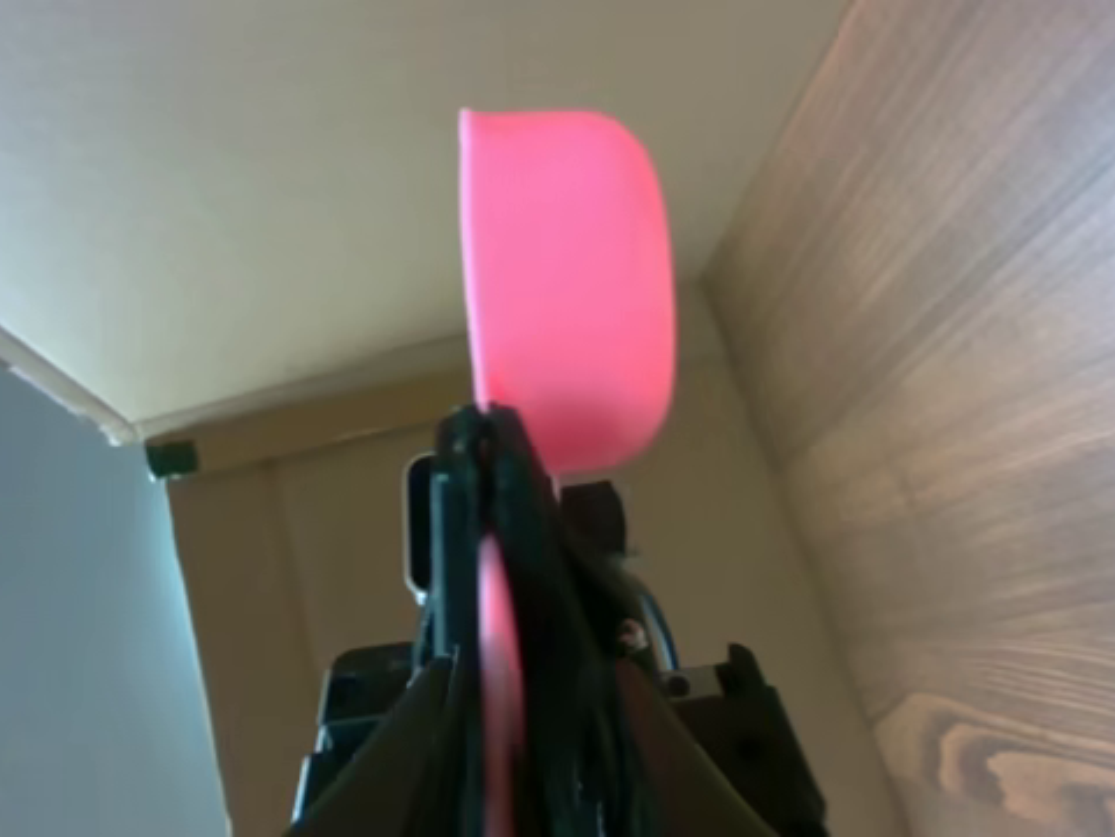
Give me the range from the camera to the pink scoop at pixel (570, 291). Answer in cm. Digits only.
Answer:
12.3
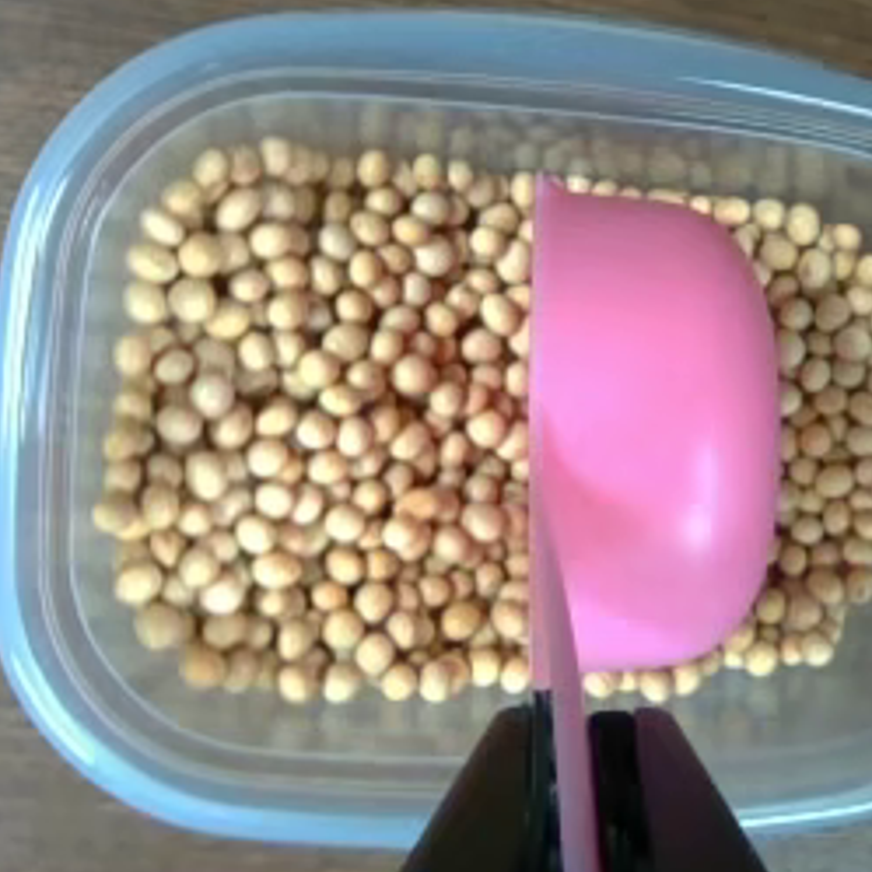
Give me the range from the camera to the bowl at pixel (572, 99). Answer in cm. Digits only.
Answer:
16.9
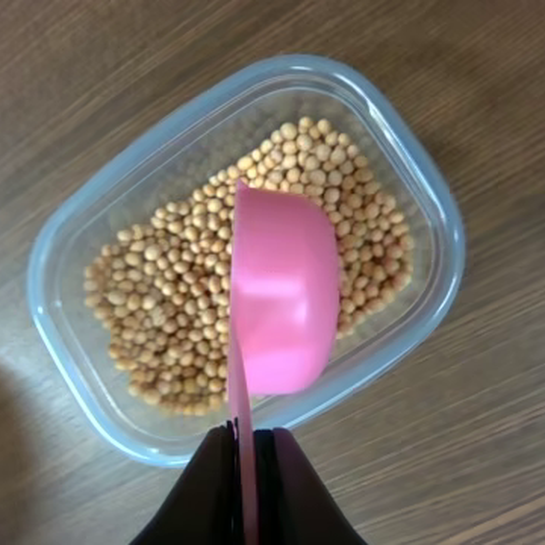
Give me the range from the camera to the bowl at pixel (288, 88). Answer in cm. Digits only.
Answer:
17.9
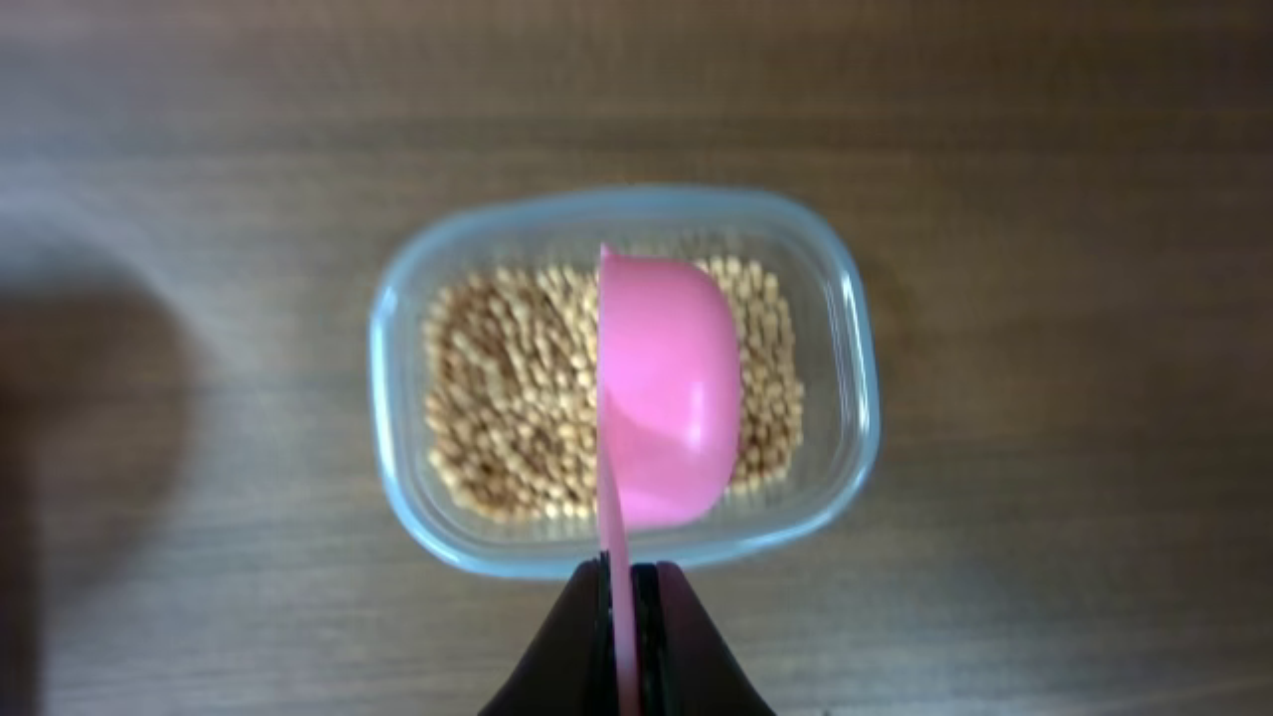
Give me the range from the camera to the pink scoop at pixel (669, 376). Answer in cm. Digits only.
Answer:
14.0
